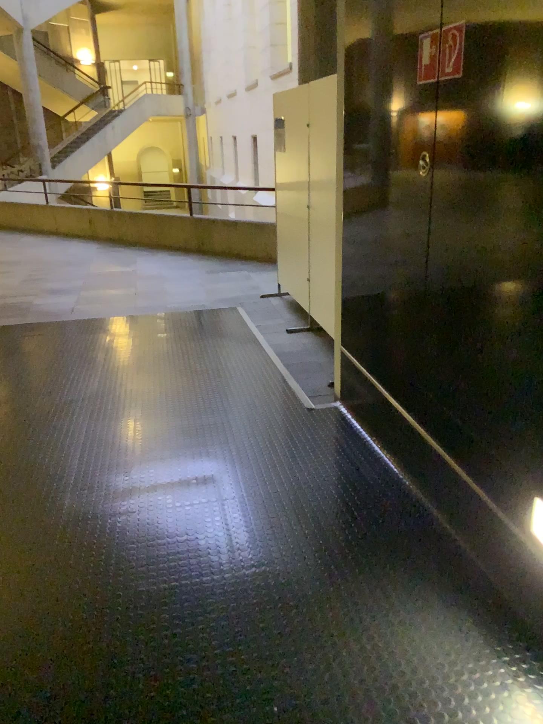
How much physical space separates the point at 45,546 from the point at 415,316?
1588 mm

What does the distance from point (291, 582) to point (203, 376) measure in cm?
210

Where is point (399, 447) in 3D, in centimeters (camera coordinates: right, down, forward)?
(55, 40, 259)

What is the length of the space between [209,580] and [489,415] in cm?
102

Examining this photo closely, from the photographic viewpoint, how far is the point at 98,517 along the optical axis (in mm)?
2307

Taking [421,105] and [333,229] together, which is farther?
[333,229]

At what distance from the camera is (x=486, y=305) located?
176cm

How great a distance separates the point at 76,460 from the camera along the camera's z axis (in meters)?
2.77

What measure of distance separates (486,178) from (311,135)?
2821 mm

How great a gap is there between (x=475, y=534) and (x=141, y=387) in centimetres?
228

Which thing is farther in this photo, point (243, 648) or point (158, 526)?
point (158, 526)

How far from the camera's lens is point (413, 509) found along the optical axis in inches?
88.7

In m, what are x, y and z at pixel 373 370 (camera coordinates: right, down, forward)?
(0.48, 0.08, 2.81)

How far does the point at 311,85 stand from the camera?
4.26 m

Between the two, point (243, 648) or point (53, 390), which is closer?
point (243, 648)

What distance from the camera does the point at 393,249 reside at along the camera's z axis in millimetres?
2318

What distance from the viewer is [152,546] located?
2.11 metres

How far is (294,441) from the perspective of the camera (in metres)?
2.89

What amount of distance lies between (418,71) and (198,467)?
5.87 ft

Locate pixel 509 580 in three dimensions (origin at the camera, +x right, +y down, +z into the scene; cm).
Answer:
(71, 67, 177)

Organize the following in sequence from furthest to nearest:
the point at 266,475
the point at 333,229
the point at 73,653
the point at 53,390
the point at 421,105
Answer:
the point at 333,229 > the point at 53,390 > the point at 266,475 > the point at 421,105 > the point at 73,653

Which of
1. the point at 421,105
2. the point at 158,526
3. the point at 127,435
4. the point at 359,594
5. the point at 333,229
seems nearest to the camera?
the point at 359,594

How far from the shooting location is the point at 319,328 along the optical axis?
4914 millimetres
